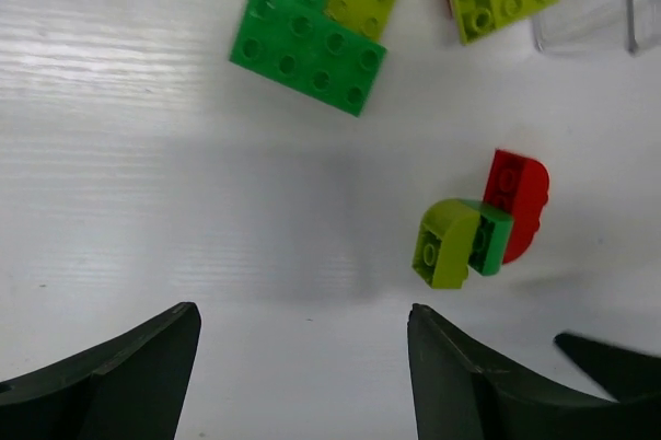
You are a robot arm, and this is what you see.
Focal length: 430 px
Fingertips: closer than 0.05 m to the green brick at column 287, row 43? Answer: nope
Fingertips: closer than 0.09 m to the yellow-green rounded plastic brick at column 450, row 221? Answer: nope
